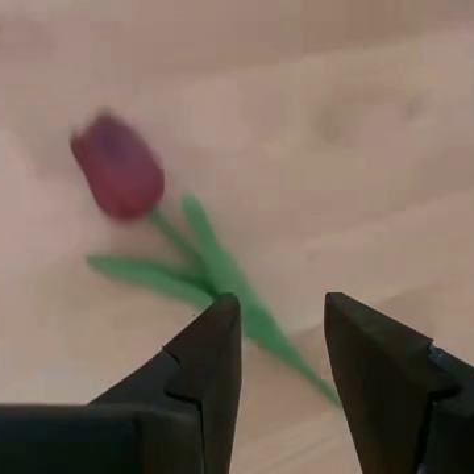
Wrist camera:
Prompt: So is the dark red tulip at pixel (119, 166) left of the fingers, or right of them?
[A] left
[B] right
Response: A

Prompt: how much further forward from the fingertips to the dark red tulip at pixel (119, 166)
[A] 38 millimetres
[B] 18 millimetres
[C] 81 millimetres
[D] 175 millimetres
Response: C

Prompt: I'm the arm. In my wrist camera, how far is the dark red tulip at pixel (119, 166) above or below where I'm pointing?
[A] 24 millimetres down
[B] 24 millimetres up
Response: B

